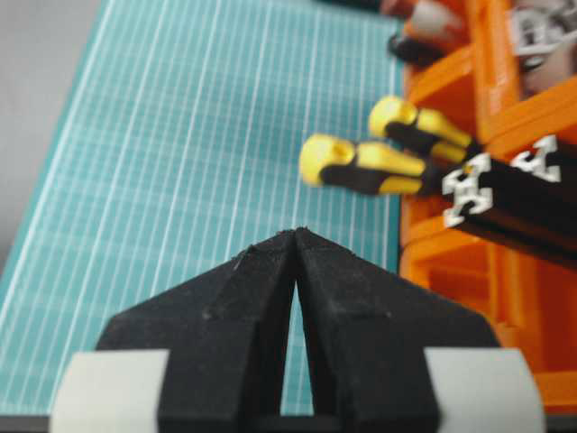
**Question:** Measure the straight-line distance from the point at (244,221) to the point at (224,234). Use millimetres.
**Answer:** 19 mm

**Question:** am i right that the point at (335,16) is further from camera than the point at (453,412)
Options: No | Yes
**Answer:** Yes

**Question:** i need the depth for the point at (132,250)
Options: 959 mm | 444 mm
**Answer:** 444 mm

**Question:** depth of the point at (244,221)
Options: 464 mm | 315 mm | 145 mm | 214 mm
**Answer:** 464 mm

**Question:** Which is the far one, the point at (105,119) or the point at (242,392)?
Options: the point at (242,392) | the point at (105,119)
**Answer:** the point at (105,119)

**Question:** Work out how far the point at (224,234) is from the camera's viewpoint.
Options: 781 mm | 458 mm | 157 mm | 268 mm
**Answer:** 458 mm

